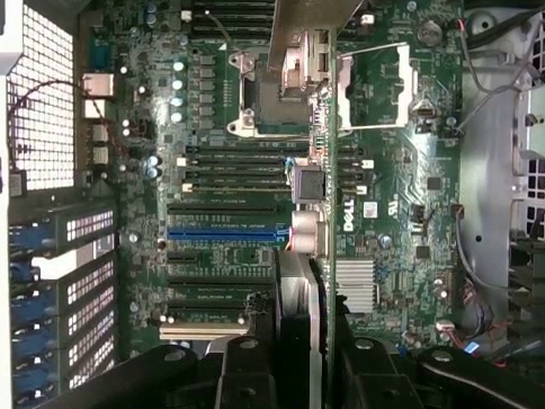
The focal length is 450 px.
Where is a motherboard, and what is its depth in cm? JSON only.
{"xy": [212, 171], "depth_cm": 36.5}
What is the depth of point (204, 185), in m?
0.365
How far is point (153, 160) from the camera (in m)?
0.360
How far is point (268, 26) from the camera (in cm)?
36.3
